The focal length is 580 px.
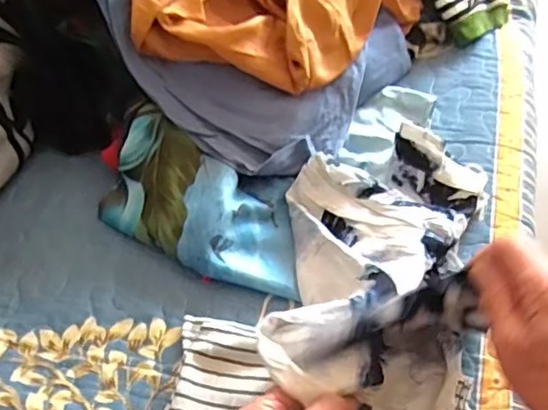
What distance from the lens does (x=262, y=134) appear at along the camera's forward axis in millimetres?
574

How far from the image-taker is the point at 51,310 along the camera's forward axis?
528mm

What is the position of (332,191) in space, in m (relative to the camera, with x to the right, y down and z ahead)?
(0.057, -0.011, 0.542)

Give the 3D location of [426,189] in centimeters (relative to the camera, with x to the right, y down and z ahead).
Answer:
(14.4, -1.4, 53.2)

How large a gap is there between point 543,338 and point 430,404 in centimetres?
15.0

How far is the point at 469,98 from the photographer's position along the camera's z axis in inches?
24.81

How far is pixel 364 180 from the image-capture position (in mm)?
536

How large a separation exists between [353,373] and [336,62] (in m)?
0.334

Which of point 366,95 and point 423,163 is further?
point 366,95

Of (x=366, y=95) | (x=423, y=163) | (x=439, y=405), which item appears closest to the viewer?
(x=439, y=405)

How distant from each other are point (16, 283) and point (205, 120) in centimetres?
22.0

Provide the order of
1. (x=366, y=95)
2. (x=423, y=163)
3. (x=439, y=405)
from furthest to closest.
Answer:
1. (x=366, y=95)
2. (x=423, y=163)
3. (x=439, y=405)

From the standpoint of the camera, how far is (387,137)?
60.2 centimetres

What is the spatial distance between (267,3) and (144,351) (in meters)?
0.348

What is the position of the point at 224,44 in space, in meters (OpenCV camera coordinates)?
(-0.038, -0.138, 0.558)

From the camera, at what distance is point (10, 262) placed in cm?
56.6

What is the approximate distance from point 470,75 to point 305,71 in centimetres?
20.9

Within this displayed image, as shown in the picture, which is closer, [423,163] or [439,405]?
[439,405]

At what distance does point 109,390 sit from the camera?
0.479 meters

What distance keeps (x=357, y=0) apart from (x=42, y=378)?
1.502ft

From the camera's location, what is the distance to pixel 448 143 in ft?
1.936

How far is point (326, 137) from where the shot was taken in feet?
1.913
